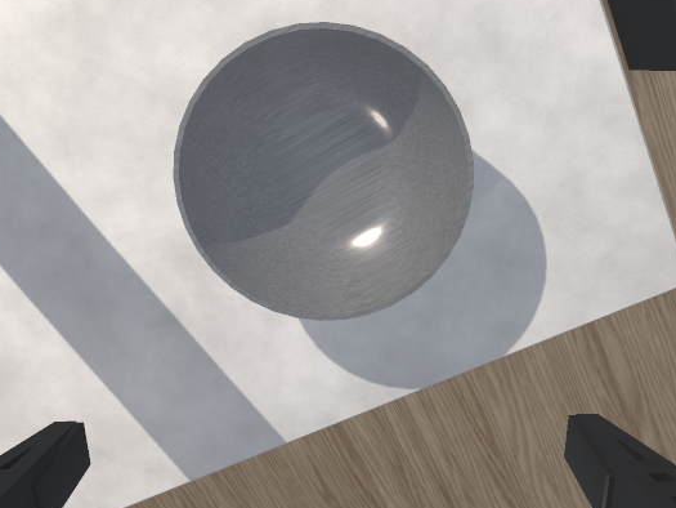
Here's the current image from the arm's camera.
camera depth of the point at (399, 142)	13.7 inches.
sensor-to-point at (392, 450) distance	54.5 inches.
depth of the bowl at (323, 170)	14.1 inches.
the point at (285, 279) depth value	13.8 inches.
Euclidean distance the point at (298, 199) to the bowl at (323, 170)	1.0 inches.
